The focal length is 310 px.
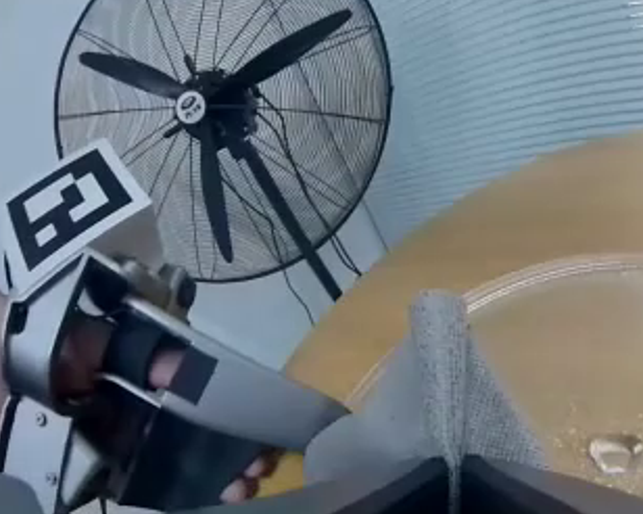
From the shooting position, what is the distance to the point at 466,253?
24.1 centimetres

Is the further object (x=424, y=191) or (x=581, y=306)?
(x=424, y=191)

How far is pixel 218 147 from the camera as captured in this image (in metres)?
0.73

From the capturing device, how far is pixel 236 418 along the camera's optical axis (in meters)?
0.12

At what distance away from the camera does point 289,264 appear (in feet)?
2.71

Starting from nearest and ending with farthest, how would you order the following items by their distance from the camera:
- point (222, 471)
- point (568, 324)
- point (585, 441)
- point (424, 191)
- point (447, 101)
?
point (585, 441) → point (568, 324) → point (222, 471) → point (447, 101) → point (424, 191)

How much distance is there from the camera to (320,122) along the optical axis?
28.33 inches

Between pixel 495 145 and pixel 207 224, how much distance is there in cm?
69.4

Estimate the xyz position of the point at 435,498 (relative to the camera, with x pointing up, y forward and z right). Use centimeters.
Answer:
(-7.3, 7.5, 2.9)

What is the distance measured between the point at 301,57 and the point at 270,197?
1.060 ft

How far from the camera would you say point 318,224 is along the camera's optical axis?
81.1 centimetres

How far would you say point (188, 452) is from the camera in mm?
146

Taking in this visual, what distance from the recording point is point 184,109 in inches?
24.85

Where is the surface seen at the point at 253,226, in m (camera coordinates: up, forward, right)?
(0.073, 0.818, -0.164)

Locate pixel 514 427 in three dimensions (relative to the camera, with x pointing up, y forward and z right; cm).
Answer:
(-6.0, 8.6, 6.4)

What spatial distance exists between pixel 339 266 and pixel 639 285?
2.959ft

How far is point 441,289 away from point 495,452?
14.4 centimetres

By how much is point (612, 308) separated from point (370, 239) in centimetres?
100.8

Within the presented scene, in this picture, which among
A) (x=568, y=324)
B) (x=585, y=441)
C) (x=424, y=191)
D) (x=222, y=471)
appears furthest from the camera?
(x=424, y=191)

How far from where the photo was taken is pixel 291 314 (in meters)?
1.02

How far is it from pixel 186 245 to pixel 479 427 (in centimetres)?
80.2

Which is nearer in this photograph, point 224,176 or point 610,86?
point 610,86

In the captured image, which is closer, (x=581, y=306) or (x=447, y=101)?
(x=581, y=306)
